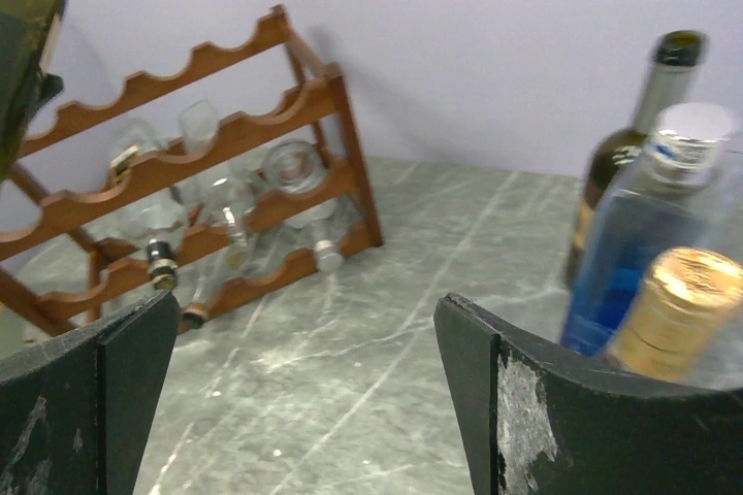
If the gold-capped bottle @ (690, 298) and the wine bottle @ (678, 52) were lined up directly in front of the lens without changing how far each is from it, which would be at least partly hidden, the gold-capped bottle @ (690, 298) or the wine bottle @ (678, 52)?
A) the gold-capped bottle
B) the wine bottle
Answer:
B
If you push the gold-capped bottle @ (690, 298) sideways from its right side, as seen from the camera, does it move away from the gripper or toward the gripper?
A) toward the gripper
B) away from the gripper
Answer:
A
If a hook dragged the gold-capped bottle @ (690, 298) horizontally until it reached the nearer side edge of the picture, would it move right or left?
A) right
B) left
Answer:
A
